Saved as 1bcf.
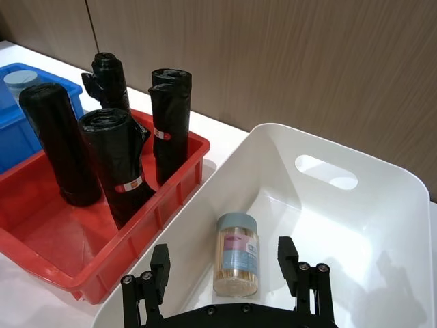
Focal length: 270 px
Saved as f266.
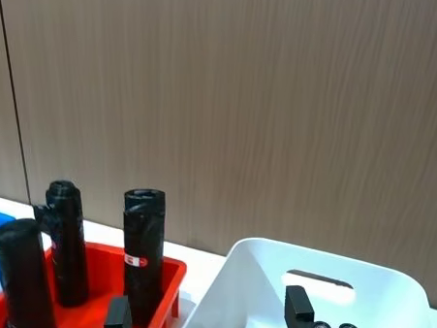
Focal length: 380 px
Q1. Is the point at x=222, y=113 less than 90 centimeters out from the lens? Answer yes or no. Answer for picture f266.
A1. Yes

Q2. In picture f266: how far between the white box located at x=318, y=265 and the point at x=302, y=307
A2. Best guess: 30.0 centimeters.

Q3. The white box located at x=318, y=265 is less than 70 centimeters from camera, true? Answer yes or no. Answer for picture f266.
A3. Yes

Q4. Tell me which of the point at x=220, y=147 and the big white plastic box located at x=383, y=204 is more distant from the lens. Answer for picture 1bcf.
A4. It would be the point at x=220, y=147.

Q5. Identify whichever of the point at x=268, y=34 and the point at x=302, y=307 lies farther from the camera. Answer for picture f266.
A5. the point at x=268, y=34

